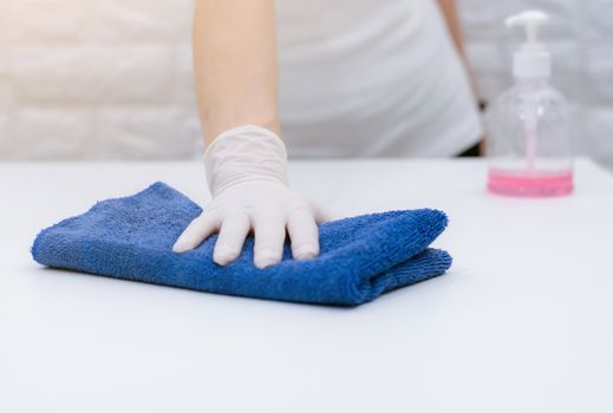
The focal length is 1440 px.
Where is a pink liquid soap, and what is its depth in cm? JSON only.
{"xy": [530, 183], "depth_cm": 142.4}
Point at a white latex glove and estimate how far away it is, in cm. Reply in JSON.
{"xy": [252, 201], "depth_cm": 112.4}
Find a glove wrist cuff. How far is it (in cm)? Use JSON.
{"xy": [245, 158], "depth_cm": 120.5}
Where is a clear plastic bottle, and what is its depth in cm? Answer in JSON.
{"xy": [529, 126], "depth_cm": 143.5}
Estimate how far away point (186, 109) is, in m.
1.913
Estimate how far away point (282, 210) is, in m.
1.108
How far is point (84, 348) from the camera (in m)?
0.964
